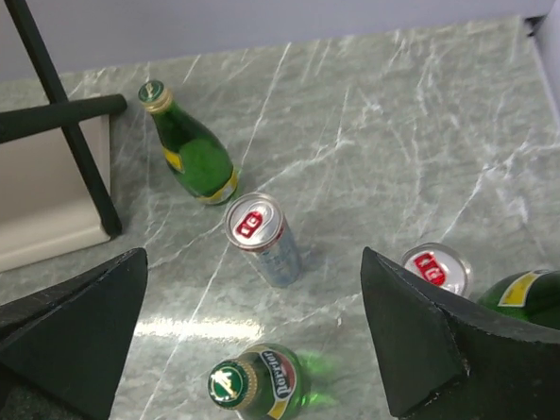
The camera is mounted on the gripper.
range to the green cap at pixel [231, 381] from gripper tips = 105 mm.
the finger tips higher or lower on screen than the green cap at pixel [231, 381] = Higher.
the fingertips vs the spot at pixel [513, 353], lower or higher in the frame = Higher.
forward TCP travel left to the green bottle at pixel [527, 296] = 41 mm.
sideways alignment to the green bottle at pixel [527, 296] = Right 192 mm.
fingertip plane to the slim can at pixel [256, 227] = 109 mm.
